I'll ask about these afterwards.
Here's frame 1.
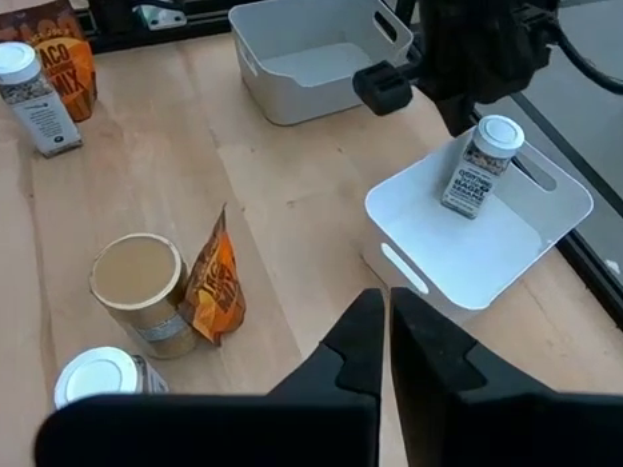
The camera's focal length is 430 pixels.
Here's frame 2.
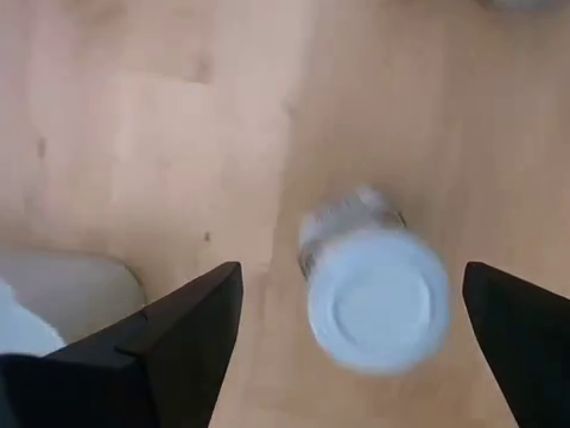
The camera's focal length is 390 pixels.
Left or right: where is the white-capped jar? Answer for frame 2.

Right.

